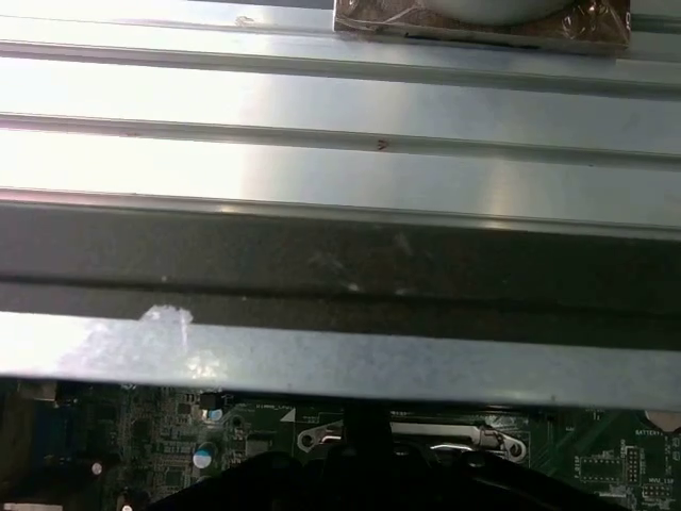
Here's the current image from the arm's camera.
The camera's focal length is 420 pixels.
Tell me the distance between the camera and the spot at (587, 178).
Roughly 228 mm.

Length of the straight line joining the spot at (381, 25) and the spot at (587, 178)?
Roughly 139 mm.

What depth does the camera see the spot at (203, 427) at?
Roughly 188 mm.

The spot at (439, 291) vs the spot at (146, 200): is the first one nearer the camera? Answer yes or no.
Yes.

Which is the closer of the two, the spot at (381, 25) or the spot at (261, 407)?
The spot at (261, 407).

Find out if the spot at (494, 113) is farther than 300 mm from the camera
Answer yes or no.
No.

